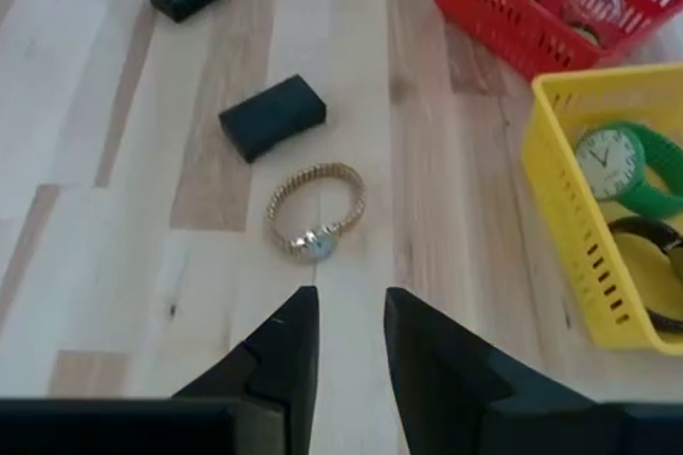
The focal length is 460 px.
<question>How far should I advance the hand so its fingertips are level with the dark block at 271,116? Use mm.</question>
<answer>202</answer>
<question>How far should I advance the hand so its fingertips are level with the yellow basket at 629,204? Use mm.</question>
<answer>151</answer>
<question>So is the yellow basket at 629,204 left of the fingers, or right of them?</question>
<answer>right</answer>
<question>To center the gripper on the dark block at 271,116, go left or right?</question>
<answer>left</answer>
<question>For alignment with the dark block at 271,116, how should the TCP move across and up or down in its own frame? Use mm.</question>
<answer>left by 35, up by 20</answer>
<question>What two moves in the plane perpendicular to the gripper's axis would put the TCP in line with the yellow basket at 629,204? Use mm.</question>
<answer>right by 169, down by 22</answer>
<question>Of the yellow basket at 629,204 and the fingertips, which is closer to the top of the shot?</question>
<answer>the yellow basket at 629,204</answer>
